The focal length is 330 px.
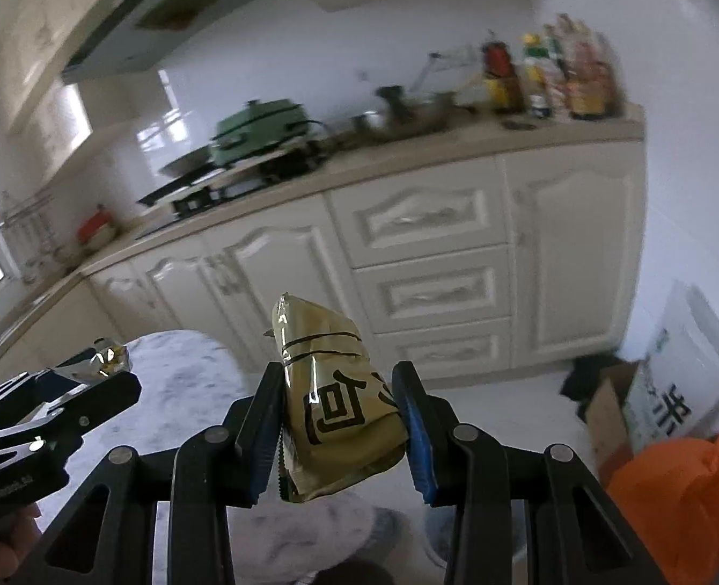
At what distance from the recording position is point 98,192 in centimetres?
144.5

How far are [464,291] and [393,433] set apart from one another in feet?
2.547

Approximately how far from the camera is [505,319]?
85.0cm

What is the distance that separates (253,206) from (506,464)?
2.673 feet

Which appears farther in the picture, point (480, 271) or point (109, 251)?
point (109, 251)

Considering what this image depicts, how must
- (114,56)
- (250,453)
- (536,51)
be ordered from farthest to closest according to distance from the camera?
(114,56)
(536,51)
(250,453)

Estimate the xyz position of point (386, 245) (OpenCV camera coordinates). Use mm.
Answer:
(65, -111, 786)

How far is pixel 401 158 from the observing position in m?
0.661

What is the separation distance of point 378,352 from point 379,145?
597 mm

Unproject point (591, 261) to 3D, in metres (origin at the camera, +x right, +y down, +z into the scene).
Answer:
(0.603, -0.074, 0.702)

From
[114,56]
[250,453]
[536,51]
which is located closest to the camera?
[250,453]

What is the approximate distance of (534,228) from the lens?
0.689 meters

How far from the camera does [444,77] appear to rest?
0.948 m

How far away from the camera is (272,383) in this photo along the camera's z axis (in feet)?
0.330

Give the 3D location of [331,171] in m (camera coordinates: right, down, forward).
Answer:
(-0.062, -0.277, 0.725)

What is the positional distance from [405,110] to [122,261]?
1.062m

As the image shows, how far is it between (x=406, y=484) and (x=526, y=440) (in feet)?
1.207

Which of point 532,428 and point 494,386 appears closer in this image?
point 532,428

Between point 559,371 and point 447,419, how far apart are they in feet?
3.643

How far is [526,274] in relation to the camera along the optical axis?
29.99 inches

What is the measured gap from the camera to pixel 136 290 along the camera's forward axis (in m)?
1.050

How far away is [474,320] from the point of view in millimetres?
869
